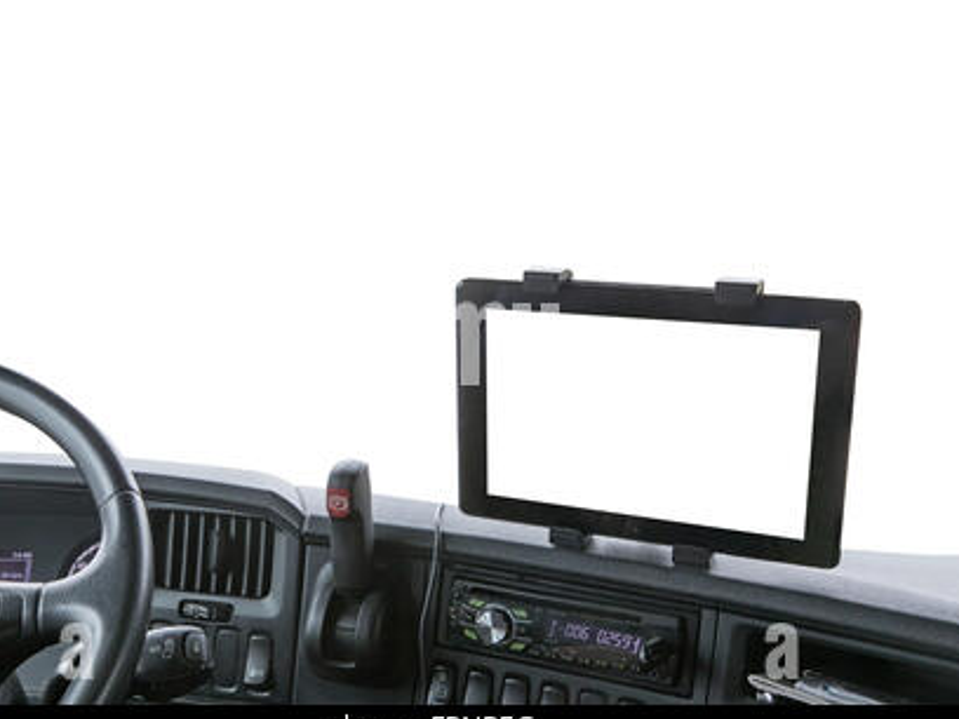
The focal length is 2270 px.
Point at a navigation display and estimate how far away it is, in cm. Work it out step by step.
Position in the image: (659, 412)
Endpoints: (461, 384), (847, 445)
Apparent span = sqrt((847 - 461)^2 + (445 - 384)^2) = 391 px
True span ≈ 26.8 cm
Distance = focal length * true span / apparent span = 2270 * 26.8 / 391 = 155.6 cm
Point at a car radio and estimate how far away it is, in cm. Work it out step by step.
Position in the image: (567, 633)
Endpoints: (447, 612), (680, 654)
Apparent span = sqrt((680 - 447)^2 + (654 - 612)^2) = 237 px
True span ≈ 17.0 cm
Distance = focal length * true span / apparent span = 2270 * 17.0 / 237 = 162.8 cm
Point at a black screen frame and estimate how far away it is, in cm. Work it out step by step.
Position in the image: (668, 308)
Endpoints: (457, 374), (847, 435)
Apparent span = sqrt((847 - 457)^2 + (435 - 374)^2) = 395 px
True span ≈ 26.6 cm
Distance = focal length * true span / apparent span = 2270 * 26.6 / 395 = 152.9 cm
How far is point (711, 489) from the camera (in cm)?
156.3
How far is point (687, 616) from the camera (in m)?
1.596
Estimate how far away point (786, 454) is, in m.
1.526
